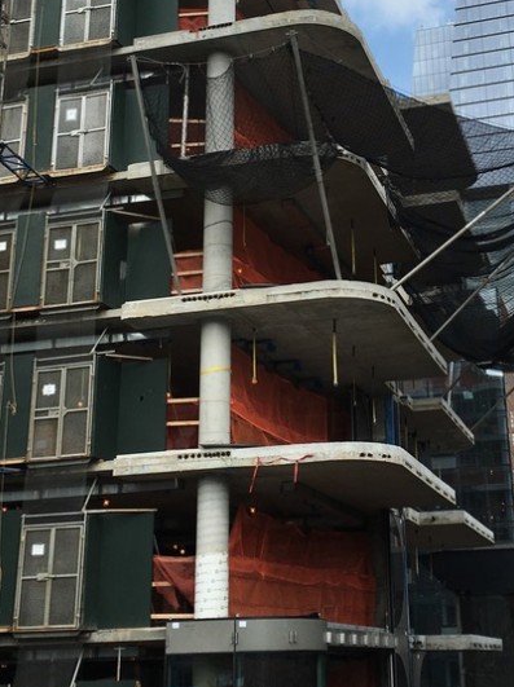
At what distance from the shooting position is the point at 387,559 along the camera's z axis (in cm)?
3021

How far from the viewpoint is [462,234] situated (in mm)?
26054

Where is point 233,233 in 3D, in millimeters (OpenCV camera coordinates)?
(-528, -2498, 24756)

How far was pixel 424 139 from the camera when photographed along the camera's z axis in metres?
25.7

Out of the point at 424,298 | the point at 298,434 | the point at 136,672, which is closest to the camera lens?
the point at 136,672

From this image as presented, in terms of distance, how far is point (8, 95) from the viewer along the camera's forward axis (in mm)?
26235

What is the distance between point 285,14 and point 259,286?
619 cm

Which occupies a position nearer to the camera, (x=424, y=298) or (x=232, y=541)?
(x=232, y=541)

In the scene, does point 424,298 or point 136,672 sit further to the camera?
point 424,298

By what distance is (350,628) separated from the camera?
23.4 metres

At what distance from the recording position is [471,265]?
2997 centimetres

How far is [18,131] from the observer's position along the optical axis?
1006 inches

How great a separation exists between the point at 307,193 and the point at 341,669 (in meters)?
11.5

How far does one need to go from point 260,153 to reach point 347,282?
3.20m

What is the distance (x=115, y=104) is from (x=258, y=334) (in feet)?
20.5

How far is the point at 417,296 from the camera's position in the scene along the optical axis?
3140cm

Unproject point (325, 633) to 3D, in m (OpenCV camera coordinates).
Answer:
(1.28, 5.30, 20.68)

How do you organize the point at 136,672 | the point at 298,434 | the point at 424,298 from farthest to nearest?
the point at 424,298 → the point at 298,434 → the point at 136,672

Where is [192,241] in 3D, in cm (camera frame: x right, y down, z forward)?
(-163, -259, 2767)

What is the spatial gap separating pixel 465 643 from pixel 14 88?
2202 cm

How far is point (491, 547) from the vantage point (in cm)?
4264

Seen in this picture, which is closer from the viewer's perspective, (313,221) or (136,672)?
(136,672)

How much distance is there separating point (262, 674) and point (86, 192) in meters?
11.2
